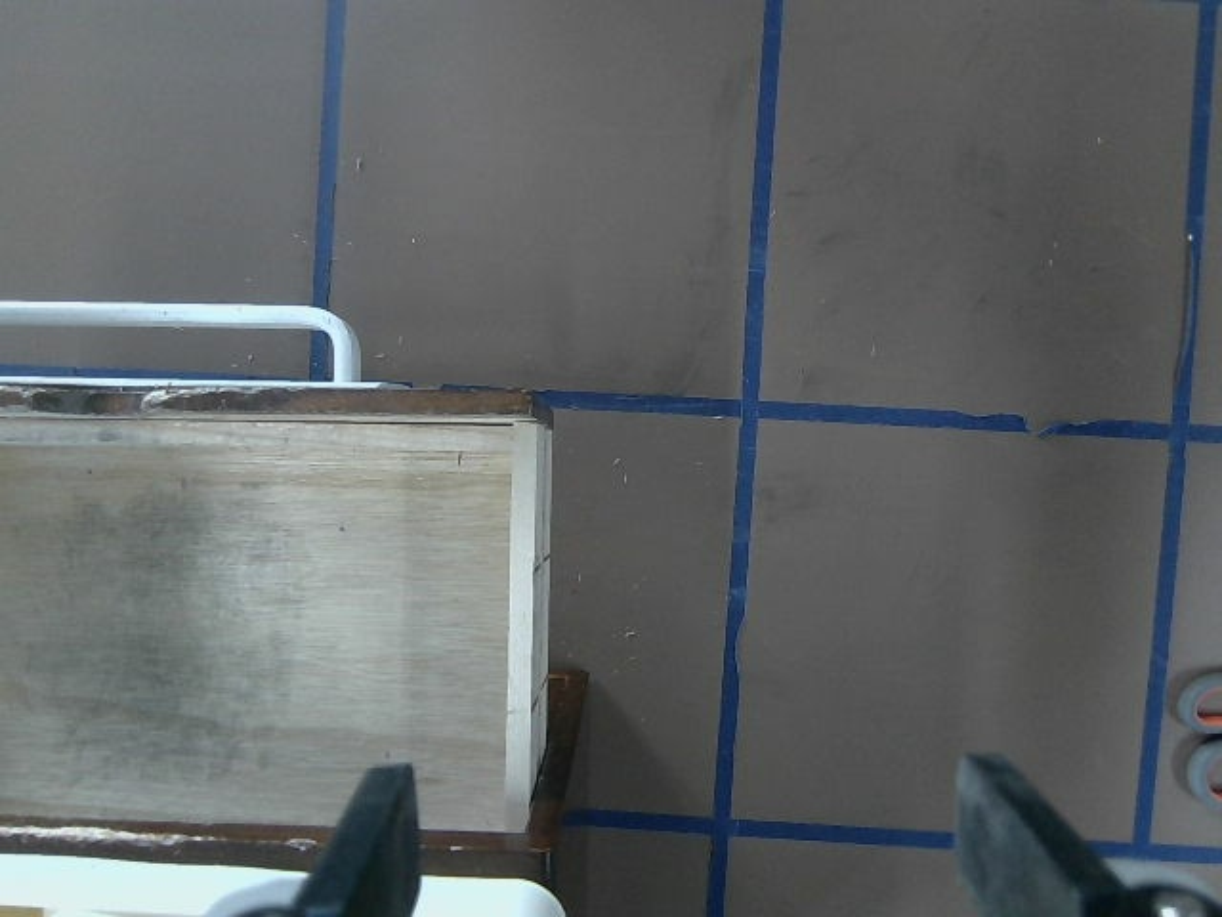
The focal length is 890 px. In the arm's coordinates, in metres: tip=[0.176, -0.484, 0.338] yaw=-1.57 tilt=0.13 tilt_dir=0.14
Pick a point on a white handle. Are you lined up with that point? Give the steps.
White handle: pixel (281, 319)
Going straight down, the gripper lands at: (653, 576)
Offset right in the image ≈ -0.151 m
Offset up in the image ≈ 0.123 m
Image right, in the arm's axes = (cos(yaw), sin(yaw)) = (cos(-1.57), sin(-1.57)) = (0.001, -1.000)
Image up, in the arm's axes = (-sin(yaw), cos(yaw)) = (1.000, 0.001)
Move = offset right × image right + offset up × image up = -0.151 × (0.001, -1.000) + 0.123 × (1.000, 0.001) = (0.123, 0.151) m
Target = tip + move = (0.176, -0.484) + (0.123, 0.151) = (0.299, -0.333) m
Length of the move = √(0.123² + 0.151²) = 0.195 m
Lined up (within 0.02 m)? 0.195 ≥ 0.02, so no
